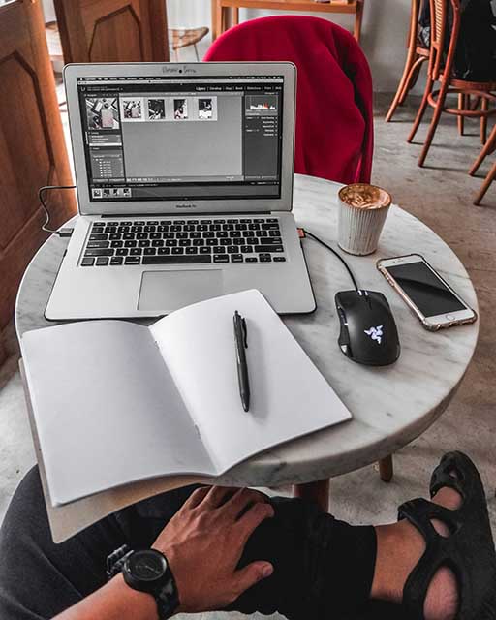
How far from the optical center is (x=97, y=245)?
873 mm

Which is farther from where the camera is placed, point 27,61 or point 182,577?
point 27,61

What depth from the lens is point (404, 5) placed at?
3.38 metres

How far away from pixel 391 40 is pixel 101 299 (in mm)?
3460

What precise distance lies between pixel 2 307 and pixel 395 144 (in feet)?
7.44

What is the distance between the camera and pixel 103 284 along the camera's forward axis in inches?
31.4

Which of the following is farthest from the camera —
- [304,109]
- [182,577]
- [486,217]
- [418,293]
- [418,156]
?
[418,156]

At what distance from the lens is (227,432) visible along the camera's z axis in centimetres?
60

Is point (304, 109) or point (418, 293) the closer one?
point (418, 293)

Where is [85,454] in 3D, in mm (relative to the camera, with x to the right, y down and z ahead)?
(-170, 152, 554)

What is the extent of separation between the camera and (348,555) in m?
0.75

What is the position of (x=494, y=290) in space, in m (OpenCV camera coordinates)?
(0.90, -0.07, 1.92)

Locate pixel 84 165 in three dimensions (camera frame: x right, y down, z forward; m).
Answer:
(-0.28, -0.25, 0.89)

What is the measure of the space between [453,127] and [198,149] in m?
2.81

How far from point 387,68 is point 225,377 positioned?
356 centimetres

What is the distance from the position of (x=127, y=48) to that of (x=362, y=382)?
1.98m

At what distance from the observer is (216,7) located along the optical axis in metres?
3.19

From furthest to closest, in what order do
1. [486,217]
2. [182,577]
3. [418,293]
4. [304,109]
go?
[486,217] → [304,109] → [418,293] → [182,577]

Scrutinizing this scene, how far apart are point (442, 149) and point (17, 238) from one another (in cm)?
229

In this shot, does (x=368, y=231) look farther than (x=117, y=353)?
Yes

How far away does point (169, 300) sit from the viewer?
780 mm

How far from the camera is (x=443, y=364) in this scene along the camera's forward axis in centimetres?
70

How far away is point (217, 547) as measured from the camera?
708 millimetres
